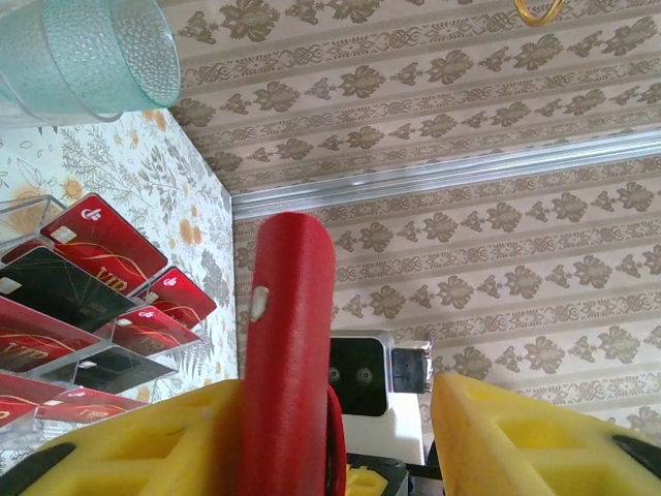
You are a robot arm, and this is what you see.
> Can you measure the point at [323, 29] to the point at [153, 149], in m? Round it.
0.27 meters
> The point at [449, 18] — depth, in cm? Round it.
53 centimeters
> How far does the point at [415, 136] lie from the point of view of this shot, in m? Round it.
0.77 meters
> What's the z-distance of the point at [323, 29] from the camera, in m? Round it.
0.52 meters
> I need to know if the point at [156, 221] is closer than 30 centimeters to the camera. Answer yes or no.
no
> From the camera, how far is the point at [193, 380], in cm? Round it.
54 centimeters
